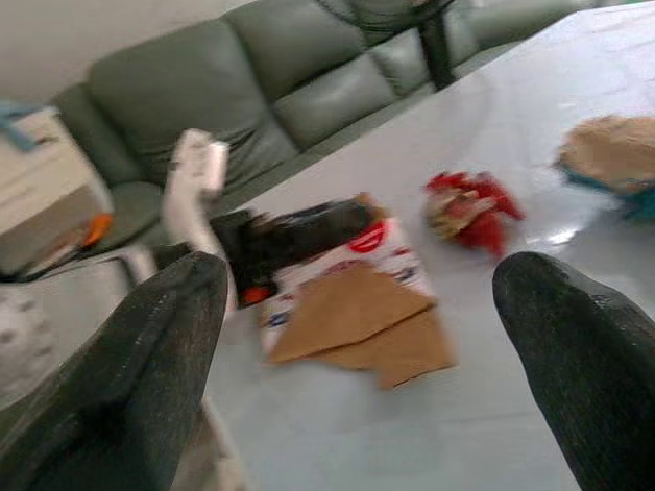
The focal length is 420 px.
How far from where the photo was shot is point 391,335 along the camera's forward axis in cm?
24.6

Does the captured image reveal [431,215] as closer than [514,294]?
No

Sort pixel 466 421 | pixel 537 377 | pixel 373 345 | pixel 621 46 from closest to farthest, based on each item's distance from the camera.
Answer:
pixel 537 377 → pixel 466 421 → pixel 373 345 → pixel 621 46

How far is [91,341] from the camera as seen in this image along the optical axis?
6.6cm

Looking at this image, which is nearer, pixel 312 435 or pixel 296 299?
pixel 312 435

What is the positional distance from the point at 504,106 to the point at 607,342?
47.4 cm

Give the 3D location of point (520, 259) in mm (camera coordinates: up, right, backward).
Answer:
(-3, 44, -97)

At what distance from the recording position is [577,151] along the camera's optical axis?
27.1 centimetres

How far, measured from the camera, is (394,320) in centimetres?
25.5

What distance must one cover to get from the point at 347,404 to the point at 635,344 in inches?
6.93

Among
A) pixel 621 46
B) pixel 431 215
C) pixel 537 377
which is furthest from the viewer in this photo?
pixel 621 46

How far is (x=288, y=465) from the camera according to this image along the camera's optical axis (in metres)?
0.204

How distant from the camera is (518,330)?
0.094 m

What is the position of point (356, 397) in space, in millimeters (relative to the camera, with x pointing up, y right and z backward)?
(-80, 15, -223)

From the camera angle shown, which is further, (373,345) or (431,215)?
(431,215)

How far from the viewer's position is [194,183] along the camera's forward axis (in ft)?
0.806

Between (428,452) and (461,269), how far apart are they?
12.4cm

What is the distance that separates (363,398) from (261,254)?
101 millimetres

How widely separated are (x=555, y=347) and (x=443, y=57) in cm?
85.9

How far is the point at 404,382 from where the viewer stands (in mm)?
210

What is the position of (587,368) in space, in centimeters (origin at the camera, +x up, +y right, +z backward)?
(-2.0, 4.3, -6.9)

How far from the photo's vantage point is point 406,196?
14.98 inches
